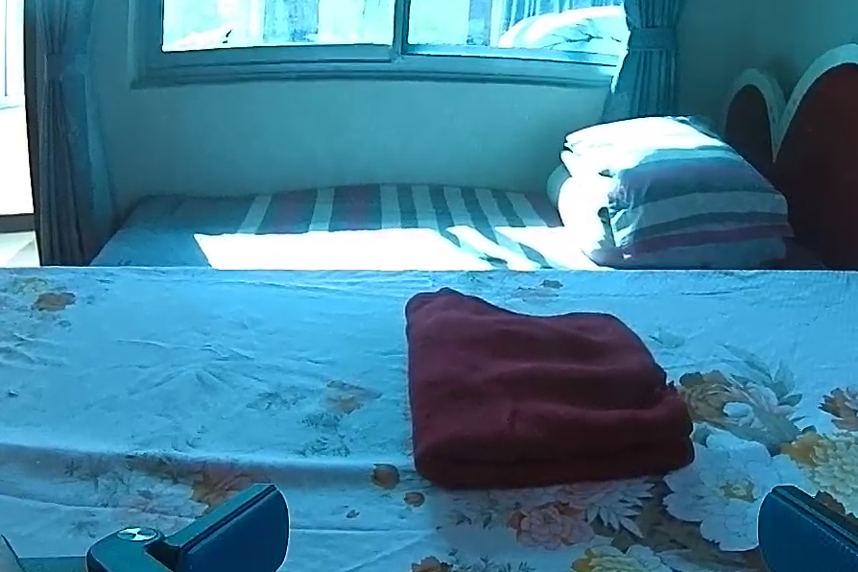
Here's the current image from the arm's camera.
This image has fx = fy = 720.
[request] Does a 12 centimeters opening suffice to grasp the dark red garment at x=541, y=391 across its width?
[reply] No
